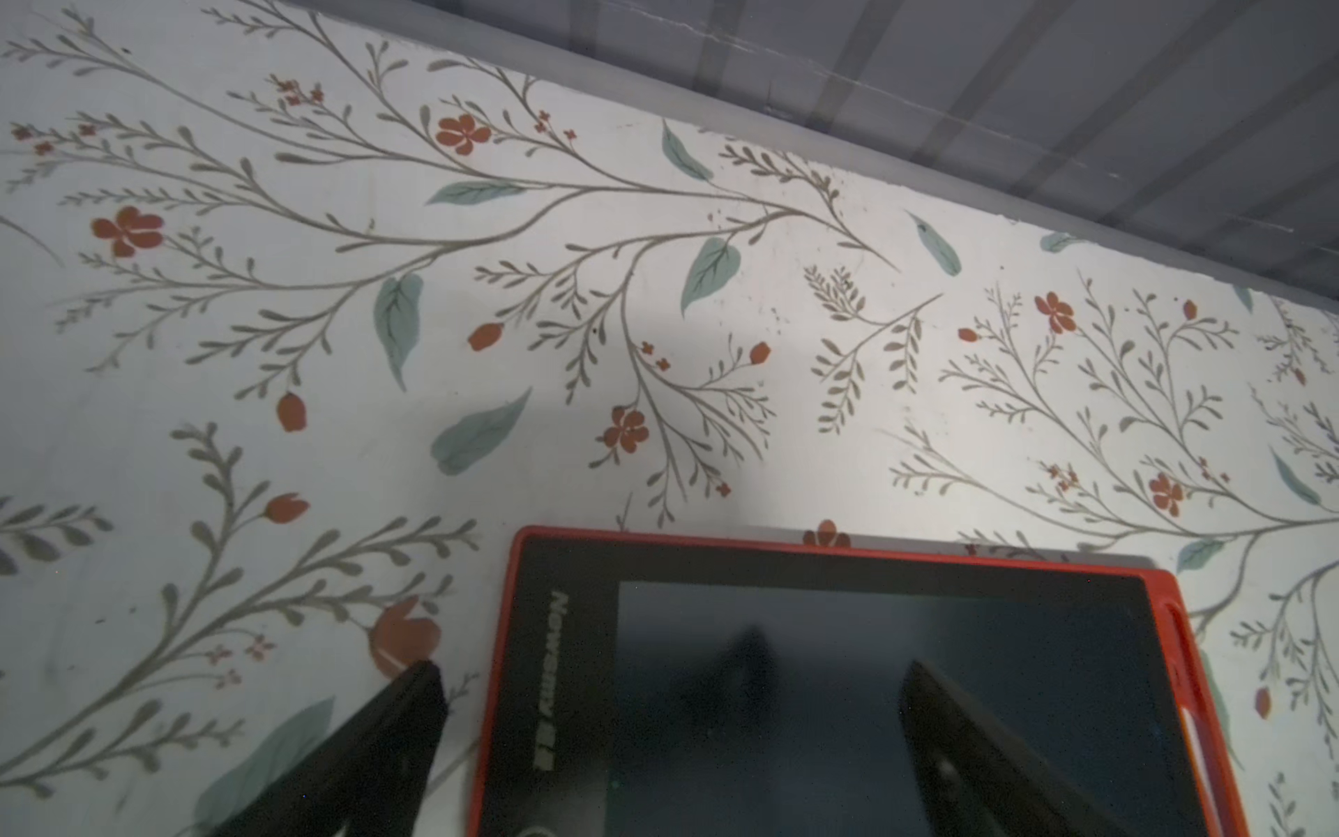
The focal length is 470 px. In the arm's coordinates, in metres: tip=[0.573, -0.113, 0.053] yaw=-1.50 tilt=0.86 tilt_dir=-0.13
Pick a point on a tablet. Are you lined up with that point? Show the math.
Tablet: pixel (718, 681)
Spot straight below the gripper: (645, 666)
Offset right in the picture ≈ 0.019 m
Offset up in the picture ≈ -0.003 m
Picture right, in the arm's axes = (cos(yaw), sin(yaw)) = (cos(-1.50), sin(-1.50)) = (0.071, -0.997)
Picture up, in the arm's axes = (-sin(yaw), cos(yaw)) = (0.997, 0.071)
Move = offset right × picture right + offset up × picture up = 0.019 × (0.071, -0.997) + (-0.003) × (0.997, 0.071) = (-0.002, -0.019) m
Target = tip + move = (0.573, -0.113) + (-0.002, -0.019) = (0.571, -0.132) m
Distance to move = √((-0.002)² + (-0.019)²) = 0.019 m
Lined up (within 0.02 m)? 0.019 < 0.02, so yes
